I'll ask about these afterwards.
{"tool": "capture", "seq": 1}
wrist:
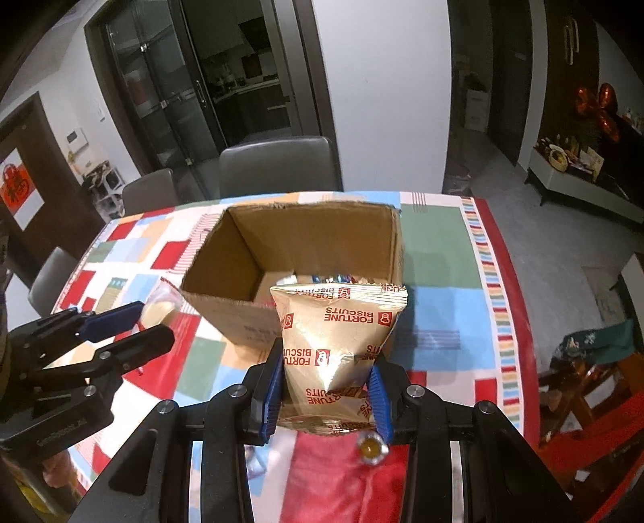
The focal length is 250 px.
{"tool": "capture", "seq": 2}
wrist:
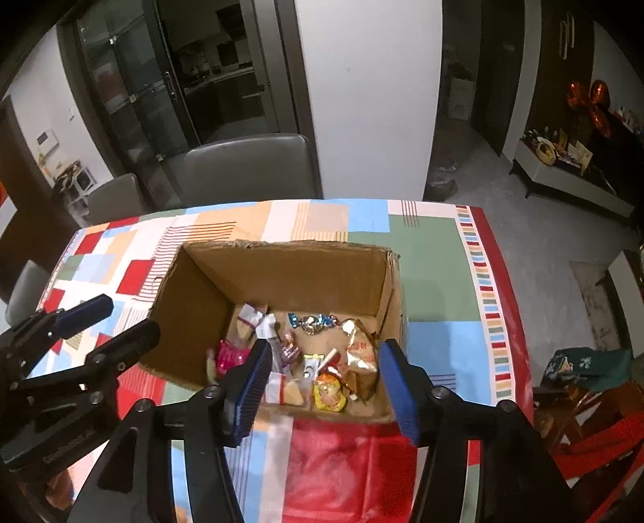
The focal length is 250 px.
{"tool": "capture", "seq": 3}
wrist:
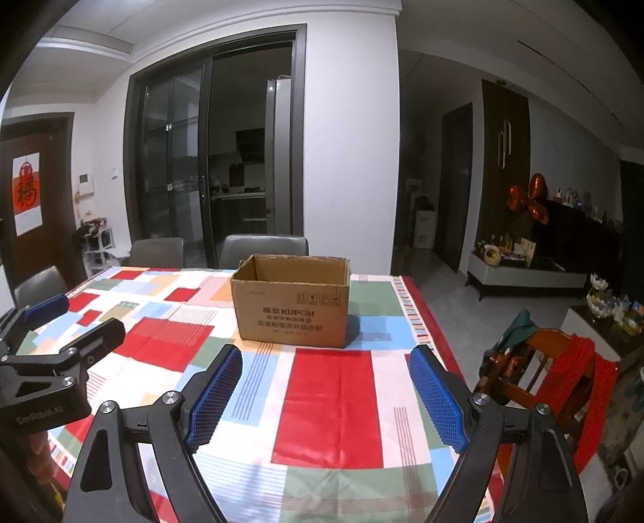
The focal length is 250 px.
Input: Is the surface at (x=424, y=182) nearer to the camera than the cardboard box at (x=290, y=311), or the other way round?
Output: cardboard box at (x=290, y=311)
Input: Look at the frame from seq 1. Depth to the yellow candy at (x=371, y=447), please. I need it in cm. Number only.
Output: 23.7
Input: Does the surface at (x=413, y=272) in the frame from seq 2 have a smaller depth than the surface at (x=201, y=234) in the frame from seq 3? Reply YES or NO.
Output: YES
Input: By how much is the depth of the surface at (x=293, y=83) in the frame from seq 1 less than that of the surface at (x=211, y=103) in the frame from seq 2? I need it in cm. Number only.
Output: 129.9
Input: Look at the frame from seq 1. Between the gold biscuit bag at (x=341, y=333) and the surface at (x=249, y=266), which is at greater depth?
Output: surface at (x=249, y=266)
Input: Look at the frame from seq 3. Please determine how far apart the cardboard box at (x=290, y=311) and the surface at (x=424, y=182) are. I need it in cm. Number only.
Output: 368.1
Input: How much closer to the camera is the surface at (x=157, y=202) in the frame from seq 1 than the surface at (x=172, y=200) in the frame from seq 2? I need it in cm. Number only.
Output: 90.3
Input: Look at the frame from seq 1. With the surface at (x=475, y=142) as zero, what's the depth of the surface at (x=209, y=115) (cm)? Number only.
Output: -104.1
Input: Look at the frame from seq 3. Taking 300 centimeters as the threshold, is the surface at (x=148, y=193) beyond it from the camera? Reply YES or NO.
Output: NO
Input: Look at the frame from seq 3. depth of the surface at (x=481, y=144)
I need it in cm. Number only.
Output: 191.1
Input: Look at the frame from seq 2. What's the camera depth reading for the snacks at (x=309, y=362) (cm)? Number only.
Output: 30.4
